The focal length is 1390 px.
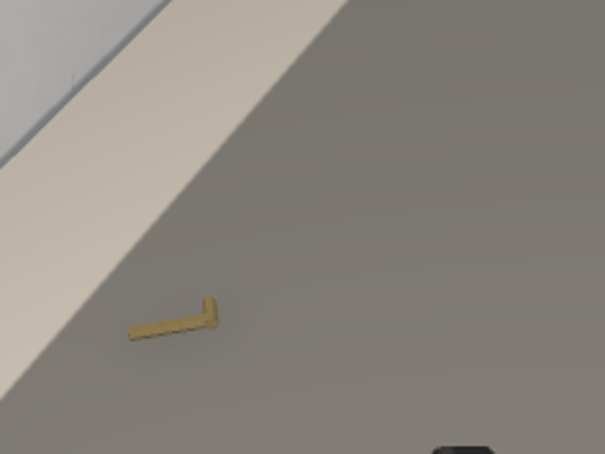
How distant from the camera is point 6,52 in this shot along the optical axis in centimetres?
113.8

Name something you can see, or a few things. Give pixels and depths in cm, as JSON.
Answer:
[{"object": "hex key", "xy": [178, 324], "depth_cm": 51.8}]

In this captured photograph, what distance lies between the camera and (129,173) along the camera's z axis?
2.005 ft

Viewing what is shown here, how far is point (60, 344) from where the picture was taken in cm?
52.4

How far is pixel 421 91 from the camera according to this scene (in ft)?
2.067

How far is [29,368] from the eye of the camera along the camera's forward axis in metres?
0.516

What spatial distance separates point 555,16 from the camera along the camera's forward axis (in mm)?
664

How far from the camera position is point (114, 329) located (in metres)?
0.528

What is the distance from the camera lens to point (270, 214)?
57.3 cm
